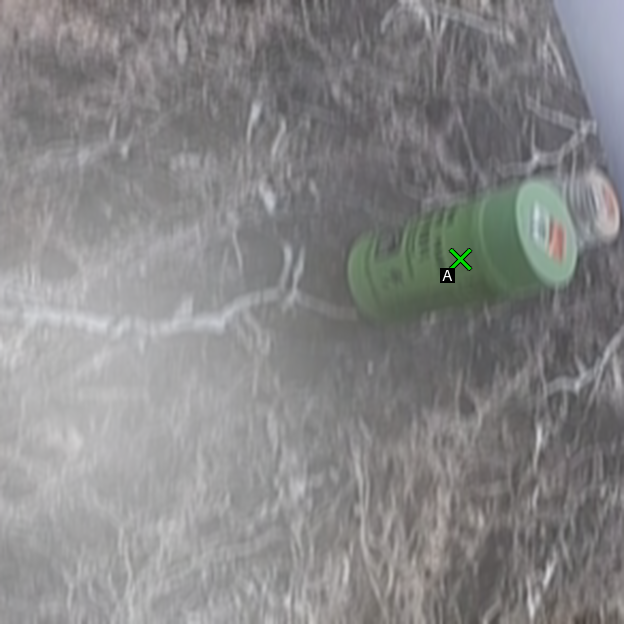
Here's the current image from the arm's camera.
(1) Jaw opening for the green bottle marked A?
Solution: Just about 4.6cm.
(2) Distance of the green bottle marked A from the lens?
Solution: About 31.9cm.
